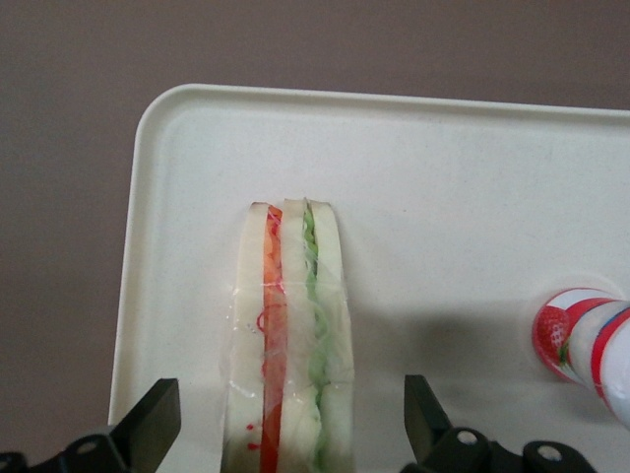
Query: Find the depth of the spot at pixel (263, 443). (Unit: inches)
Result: approx. 5.1 in
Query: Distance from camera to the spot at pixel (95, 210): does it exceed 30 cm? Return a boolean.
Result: false
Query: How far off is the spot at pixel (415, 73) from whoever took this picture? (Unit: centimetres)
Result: approx. 21.5 cm
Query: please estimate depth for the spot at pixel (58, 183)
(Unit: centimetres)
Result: approx. 23.8 cm
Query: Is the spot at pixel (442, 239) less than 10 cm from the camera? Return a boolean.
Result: false
